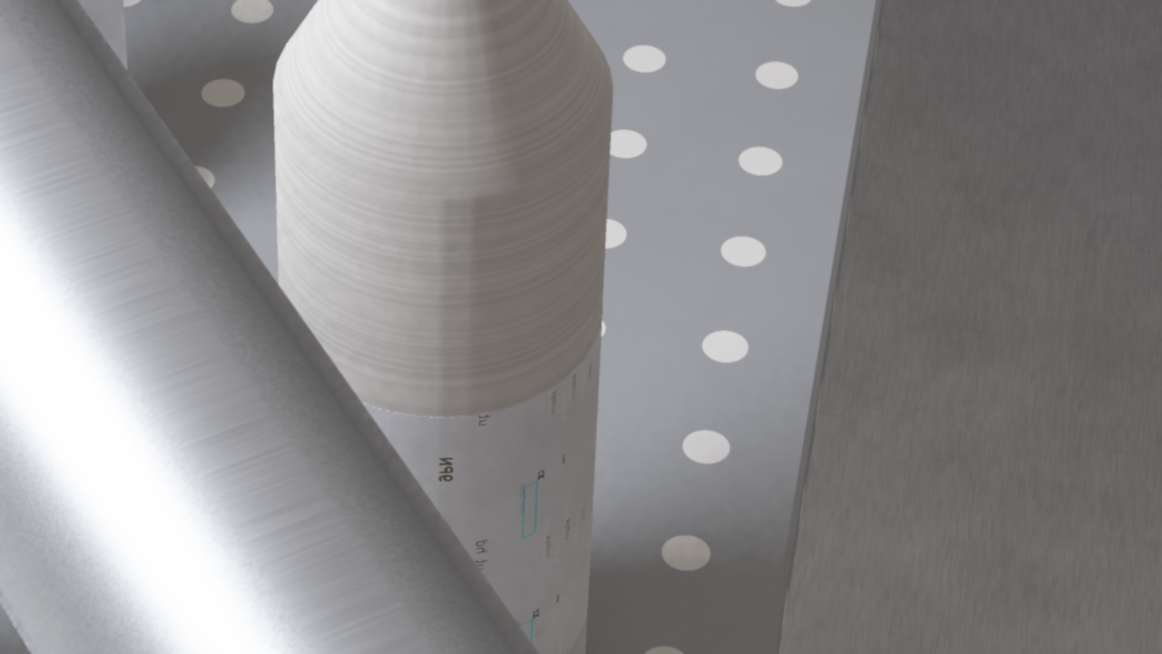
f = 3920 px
distance from camera to the point at (x=487, y=513)?
a: 1063 mm
b: 1973 mm
a: 1063 mm
Tell me the distance between the point at (x=584, y=599) and the point at (x=314, y=208).
a: 1113 mm
b: 181 mm
c: 332 mm
d: 608 mm
b: 181 mm
Quick one: depth of the point at (x=112, y=318)?
a: 640 mm
b: 1212 mm
a: 640 mm
